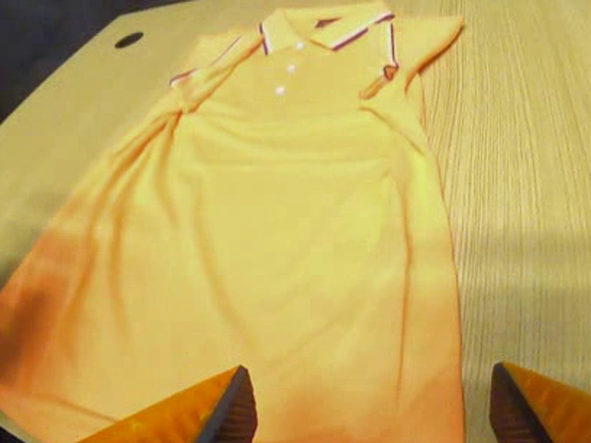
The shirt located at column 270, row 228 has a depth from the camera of 320 mm.
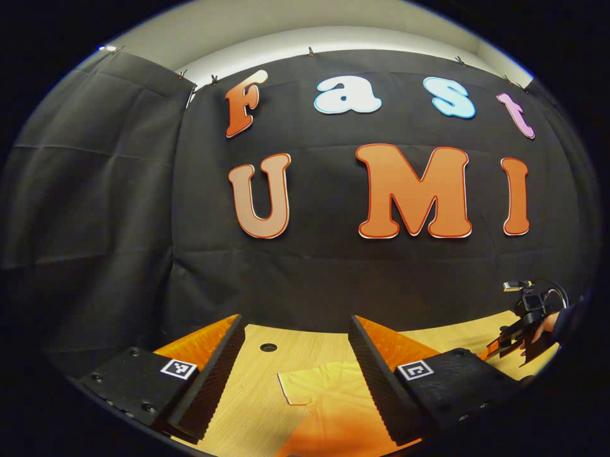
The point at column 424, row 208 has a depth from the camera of 519 mm.
